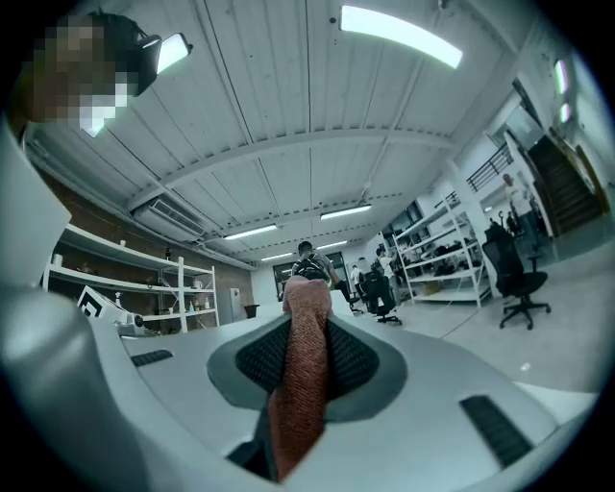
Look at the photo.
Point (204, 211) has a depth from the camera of 256.1 cm.
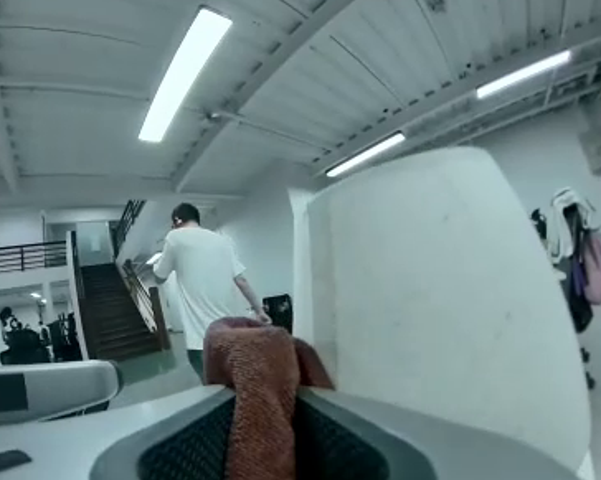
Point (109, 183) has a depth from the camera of 254.2 cm.
